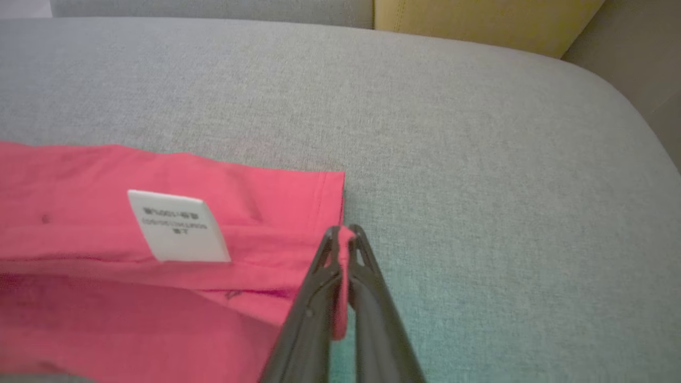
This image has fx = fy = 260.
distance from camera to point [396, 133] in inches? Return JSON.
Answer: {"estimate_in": 7.8}
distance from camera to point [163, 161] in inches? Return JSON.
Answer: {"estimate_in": 6.3}
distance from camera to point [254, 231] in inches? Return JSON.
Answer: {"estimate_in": 5.1}
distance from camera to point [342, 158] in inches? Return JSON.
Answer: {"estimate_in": 7.2}
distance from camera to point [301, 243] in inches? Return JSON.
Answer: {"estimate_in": 5.1}
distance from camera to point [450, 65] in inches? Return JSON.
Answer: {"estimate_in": 10.0}
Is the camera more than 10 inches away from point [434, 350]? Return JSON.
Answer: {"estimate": false}
